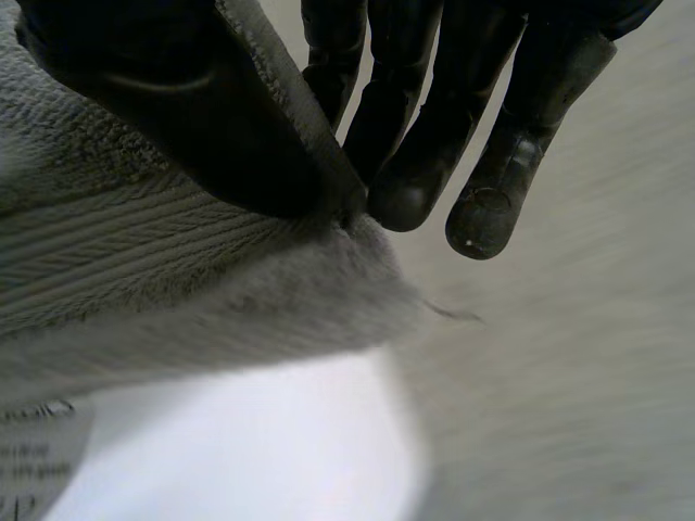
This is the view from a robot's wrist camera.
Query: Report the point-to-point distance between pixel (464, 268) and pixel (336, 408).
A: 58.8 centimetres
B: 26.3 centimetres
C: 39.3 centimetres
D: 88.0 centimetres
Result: B: 26.3 centimetres
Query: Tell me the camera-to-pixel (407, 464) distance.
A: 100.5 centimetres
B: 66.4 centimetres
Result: B: 66.4 centimetres
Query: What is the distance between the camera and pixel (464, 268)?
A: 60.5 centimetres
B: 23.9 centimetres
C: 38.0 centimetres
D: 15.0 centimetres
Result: A: 60.5 centimetres
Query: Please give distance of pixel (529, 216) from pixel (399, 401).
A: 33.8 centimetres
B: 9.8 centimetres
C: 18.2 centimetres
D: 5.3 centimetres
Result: A: 33.8 centimetres
